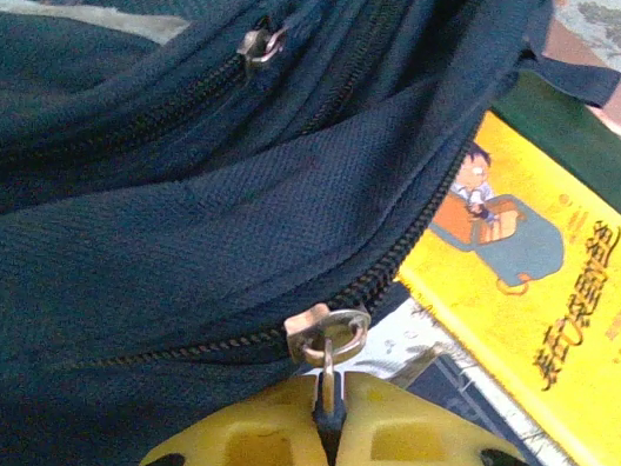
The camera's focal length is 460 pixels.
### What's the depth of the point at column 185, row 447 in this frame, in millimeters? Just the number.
67

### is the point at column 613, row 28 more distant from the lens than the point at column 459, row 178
yes

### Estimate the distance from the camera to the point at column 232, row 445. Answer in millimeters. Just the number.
71

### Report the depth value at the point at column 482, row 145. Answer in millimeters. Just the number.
294

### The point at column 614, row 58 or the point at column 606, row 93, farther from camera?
point at column 614, row 58

